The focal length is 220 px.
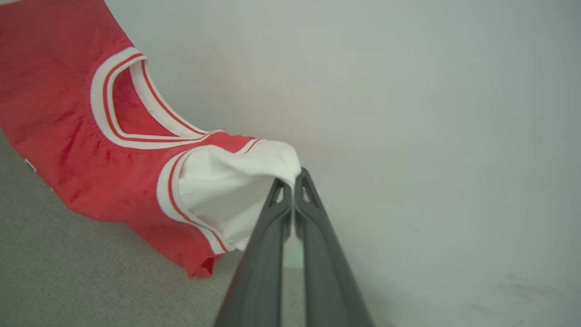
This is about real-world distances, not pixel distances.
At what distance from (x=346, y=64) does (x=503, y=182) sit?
23.9cm

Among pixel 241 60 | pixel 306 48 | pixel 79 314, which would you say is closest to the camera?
pixel 79 314

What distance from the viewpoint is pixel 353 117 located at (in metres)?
0.306

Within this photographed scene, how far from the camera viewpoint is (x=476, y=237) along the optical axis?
0.946ft

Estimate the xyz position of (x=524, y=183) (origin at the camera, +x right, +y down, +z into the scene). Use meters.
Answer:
(0.270, 0.025, 0.240)

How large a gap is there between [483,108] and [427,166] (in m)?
0.089

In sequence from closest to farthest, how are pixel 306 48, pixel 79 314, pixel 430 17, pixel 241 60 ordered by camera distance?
pixel 79 314 < pixel 430 17 < pixel 306 48 < pixel 241 60

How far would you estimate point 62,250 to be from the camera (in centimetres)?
22.4

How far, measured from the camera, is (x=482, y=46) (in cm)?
22.1

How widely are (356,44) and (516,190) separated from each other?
0.849ft

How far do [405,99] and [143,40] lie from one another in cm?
46.3

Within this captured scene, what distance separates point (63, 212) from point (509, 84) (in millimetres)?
515

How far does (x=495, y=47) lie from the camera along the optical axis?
216mm

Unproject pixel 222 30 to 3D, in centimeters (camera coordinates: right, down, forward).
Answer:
(-10.3, -20.2, 33.7)

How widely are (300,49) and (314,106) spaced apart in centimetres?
8.1

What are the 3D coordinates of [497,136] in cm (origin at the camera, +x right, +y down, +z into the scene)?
(23.5, -2.8, 24.0)

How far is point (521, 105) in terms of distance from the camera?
0.716 feet

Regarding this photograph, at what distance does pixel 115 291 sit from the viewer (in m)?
0.223

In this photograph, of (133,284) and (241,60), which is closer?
(133,284)

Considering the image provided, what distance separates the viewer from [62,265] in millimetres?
215

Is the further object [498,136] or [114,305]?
[498,136]

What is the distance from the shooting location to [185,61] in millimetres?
392

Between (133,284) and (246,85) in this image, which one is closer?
(133,284)
